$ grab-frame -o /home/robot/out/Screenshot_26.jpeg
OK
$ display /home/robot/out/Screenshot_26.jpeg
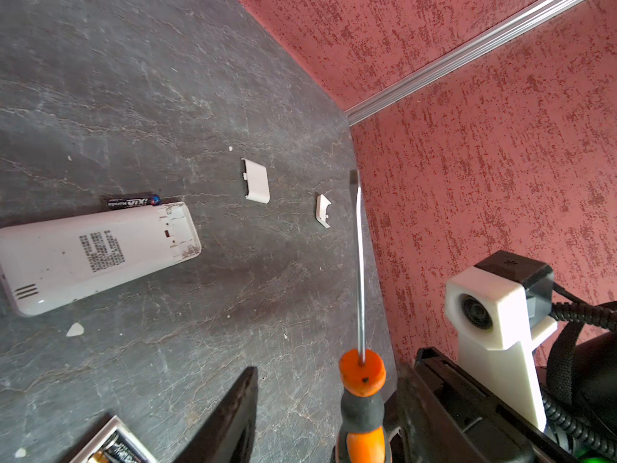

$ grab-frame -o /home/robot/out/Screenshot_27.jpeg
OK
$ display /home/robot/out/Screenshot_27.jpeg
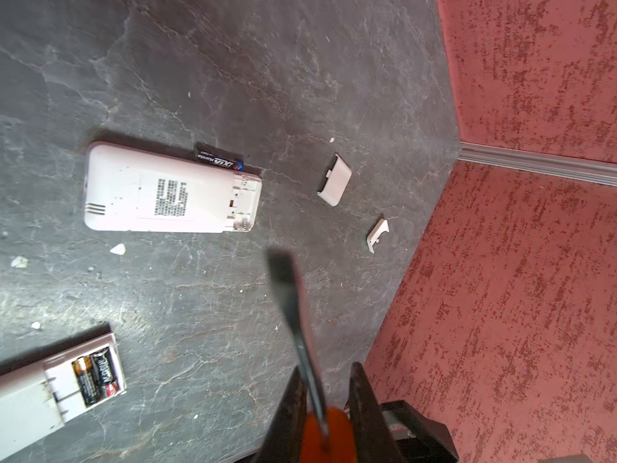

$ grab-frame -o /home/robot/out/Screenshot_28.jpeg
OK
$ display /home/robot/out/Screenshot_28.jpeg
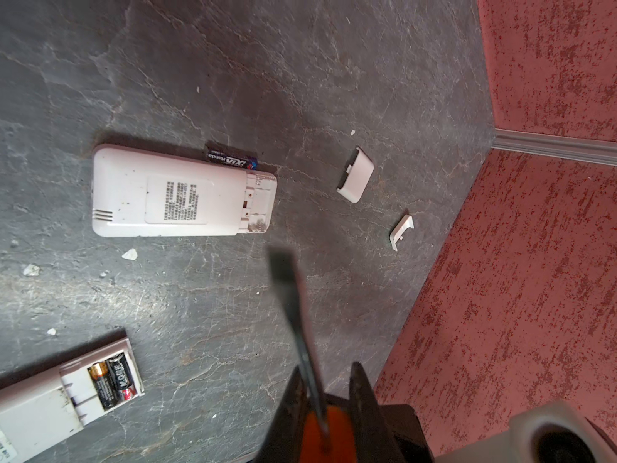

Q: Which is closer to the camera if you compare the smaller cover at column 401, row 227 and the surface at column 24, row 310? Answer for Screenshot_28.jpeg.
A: The surface at column 24, row 310 is closer to the camera.
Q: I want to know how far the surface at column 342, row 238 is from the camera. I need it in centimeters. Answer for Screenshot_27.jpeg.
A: Somewhere near 41.3 cm.
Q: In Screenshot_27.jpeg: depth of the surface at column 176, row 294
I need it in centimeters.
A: Maybe 25.1 cm.
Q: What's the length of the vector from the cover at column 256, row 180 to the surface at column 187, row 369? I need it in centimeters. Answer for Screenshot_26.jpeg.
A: Looks like 22.7 cm.
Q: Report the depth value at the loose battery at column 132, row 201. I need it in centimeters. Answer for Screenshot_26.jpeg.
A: 23.7 cm from the camera.
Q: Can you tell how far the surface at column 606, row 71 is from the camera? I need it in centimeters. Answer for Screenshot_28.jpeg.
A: It's 38.3 cm away.
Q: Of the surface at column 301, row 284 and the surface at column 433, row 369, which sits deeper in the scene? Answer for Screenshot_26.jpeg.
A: I'd go with the surface at column 301, row 284.
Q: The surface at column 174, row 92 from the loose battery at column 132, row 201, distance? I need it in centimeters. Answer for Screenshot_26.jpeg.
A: The distance is about 14.5 cm.
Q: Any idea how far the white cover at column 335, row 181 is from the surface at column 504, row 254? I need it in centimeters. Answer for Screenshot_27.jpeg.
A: About 52.5 cm.
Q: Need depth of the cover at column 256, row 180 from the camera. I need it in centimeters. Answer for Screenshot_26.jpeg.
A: 37.3 cm, roughly.
